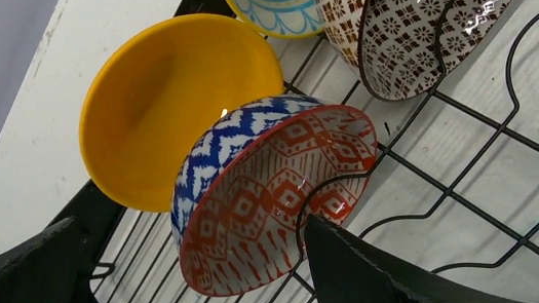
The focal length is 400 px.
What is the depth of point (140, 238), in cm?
34.0
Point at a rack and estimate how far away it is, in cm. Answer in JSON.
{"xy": [449, 202], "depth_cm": 21.2}
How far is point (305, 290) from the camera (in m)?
0.254
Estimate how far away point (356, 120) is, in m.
0.188
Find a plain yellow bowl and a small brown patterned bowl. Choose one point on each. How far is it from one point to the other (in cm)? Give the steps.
Plain yellow bowl: pixel (191, 68), depth: about 22.5 cm
Small brown patterned bowl: pixel (382, 16), depth: about 21.0 cm
Difference in the image plane: about 10.4 cm
Depth difference = 22.5 - 21.0 = 1.5 cm
Total distance = sqrt(difference in the image plane^2 + depth difference^2) = sqrt(10.4^2 + 1.5^2) = 10.5 cm
